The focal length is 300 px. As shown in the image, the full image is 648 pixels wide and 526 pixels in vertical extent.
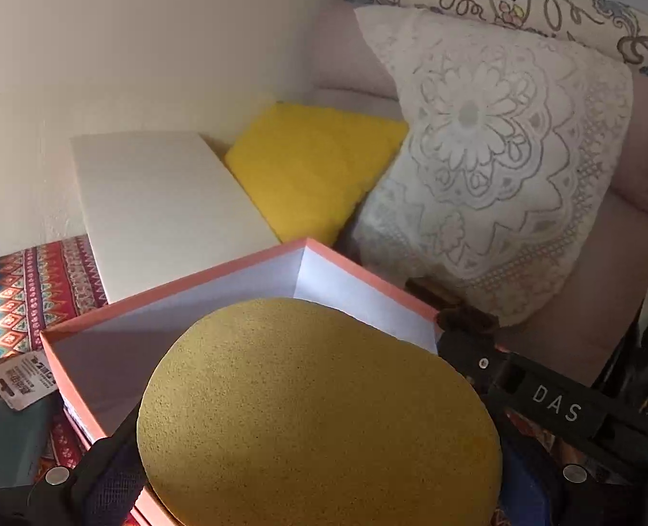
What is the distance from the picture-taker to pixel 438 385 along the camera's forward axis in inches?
3.11

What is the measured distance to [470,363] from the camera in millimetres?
162

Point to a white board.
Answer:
[161,209]

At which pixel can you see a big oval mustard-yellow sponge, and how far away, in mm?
(320, 439), 71 mm

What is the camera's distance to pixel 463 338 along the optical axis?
0.595 feet

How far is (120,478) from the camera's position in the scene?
0.057 metres

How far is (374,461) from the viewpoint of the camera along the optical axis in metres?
0.067

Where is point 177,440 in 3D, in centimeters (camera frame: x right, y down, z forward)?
(-4.1, 4.9, 6.8)

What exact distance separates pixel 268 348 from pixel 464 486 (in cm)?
6.9

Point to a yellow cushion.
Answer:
(315, 166)

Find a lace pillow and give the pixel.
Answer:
[488, 152]

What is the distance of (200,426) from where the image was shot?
71 millimetres

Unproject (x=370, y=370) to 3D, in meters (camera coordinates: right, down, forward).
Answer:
(0.013, 0.029, 0.081)

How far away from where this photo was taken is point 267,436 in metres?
0.071

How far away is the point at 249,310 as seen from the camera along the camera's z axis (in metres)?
0.089

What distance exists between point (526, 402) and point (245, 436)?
114 millimetres

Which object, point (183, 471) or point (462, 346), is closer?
point (183, 471)

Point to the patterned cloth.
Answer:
(3, 300)

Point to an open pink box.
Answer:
(205, 281)

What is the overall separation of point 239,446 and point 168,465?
23 millimetres

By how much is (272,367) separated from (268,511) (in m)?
0.041
